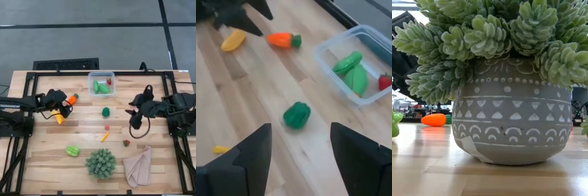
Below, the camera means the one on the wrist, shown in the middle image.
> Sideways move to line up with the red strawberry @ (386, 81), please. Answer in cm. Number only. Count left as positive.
-20.9
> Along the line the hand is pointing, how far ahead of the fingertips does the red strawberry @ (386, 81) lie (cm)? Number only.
27.7
